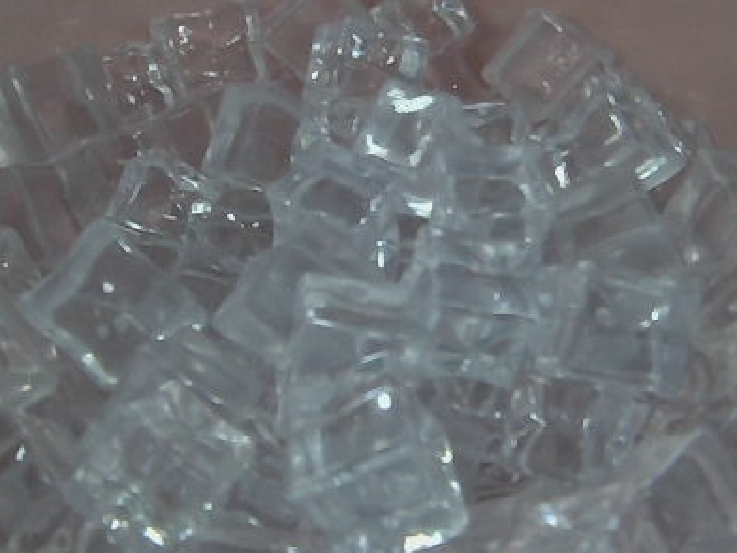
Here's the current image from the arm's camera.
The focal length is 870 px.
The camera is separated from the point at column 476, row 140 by 19.0 centimetres.
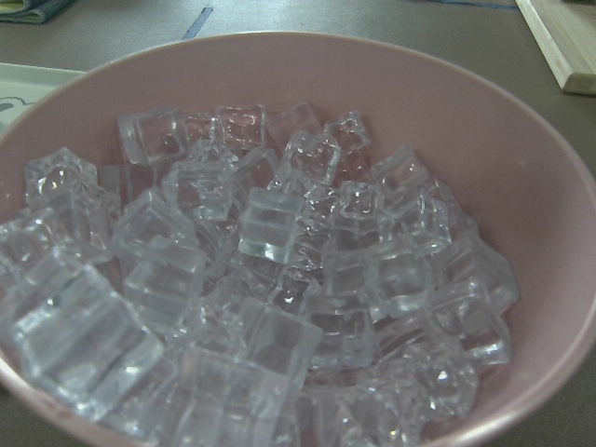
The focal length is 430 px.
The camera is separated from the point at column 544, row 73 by 39.0 centimetres.
